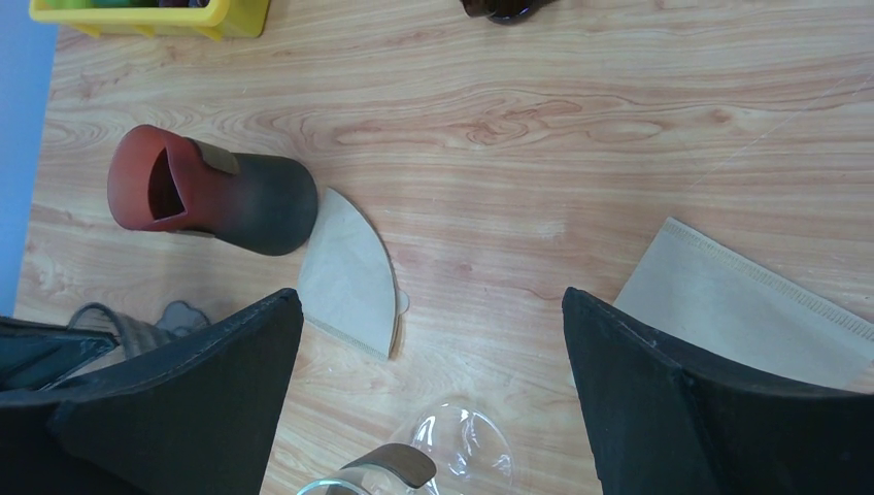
Distance from the claw tips to the yellow tray located at (220, 25) is estimated at 40.8 centimetres.
